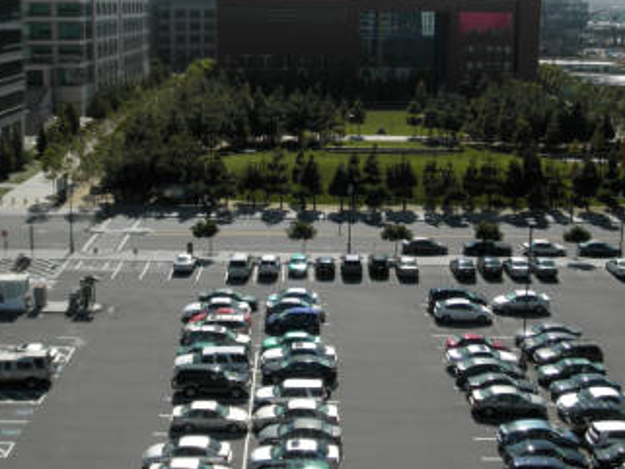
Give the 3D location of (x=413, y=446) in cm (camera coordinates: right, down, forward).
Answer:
(312, 653, 2866)

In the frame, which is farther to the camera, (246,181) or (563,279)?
(246,181)

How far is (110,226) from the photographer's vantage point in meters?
57.3

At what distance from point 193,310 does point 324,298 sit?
21.9 ft

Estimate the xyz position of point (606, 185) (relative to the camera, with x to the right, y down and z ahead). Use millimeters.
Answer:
(21254, -3529, 66623)

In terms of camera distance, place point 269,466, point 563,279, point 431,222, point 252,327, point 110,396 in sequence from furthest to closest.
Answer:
point 431,222
point 563,279
point 252,327
point 110,396
point 269,466

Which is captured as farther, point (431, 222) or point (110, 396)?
point (431, 222)

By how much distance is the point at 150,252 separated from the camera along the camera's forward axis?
170 ft

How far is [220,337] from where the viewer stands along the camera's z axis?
3626 cm

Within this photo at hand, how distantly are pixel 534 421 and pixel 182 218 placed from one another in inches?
1376

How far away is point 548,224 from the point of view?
58869 millimetres

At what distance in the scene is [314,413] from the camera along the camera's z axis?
29.6 m

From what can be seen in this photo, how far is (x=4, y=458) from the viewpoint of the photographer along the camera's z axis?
27.6 metres

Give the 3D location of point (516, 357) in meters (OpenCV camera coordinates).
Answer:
(7.94, 4.75, 36.00)

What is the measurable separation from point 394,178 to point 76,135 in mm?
28195

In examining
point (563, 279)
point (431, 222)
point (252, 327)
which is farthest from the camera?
point (431, 222)

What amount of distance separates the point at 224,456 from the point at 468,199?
39042 mm

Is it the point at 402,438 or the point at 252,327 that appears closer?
the point at 402,438

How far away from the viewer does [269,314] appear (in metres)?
39.8

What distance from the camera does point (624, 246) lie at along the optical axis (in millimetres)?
54048

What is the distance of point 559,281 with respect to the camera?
47440mm

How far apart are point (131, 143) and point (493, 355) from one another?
40066 mm

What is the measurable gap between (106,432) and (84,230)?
28.8 m
